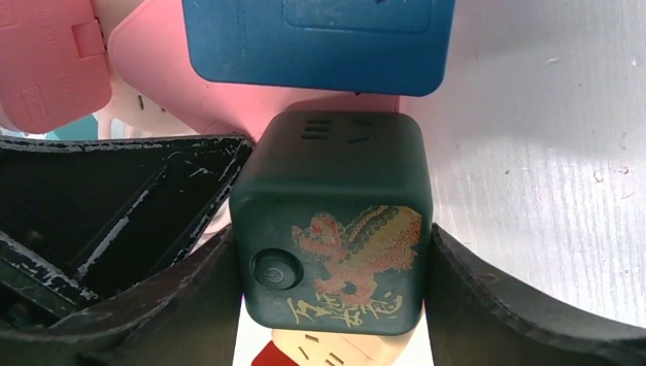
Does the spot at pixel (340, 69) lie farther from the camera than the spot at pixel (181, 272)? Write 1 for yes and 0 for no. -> 1
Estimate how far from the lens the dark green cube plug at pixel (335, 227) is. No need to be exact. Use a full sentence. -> The camera sees the dark green cube plug at pixel (335, 227) at a depth of 12 centimetres.
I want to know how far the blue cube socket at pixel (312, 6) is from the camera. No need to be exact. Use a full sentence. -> Measured from the camera, the blue cube socket at pixel (312, 6) is 12 centimetres away.
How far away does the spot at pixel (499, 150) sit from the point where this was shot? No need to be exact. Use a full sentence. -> By my estimate, the spot at pixel (499, 150) is 18 centimetres from the camera.
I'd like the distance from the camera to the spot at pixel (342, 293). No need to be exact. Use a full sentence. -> In camera coordinates, the spot at pixel (342, 293) has a depth of 13 centimetres.
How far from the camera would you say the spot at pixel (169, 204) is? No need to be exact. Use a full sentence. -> From where the picture was taken, the spot at pixel (169, 204) is about 16 centimetres away.
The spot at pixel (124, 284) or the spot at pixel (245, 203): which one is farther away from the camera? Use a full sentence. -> Given the spot at pixel (124, 284) and the spot at pixel (245, 203), the farther one from the lens is the spot at pixel (124, 284).
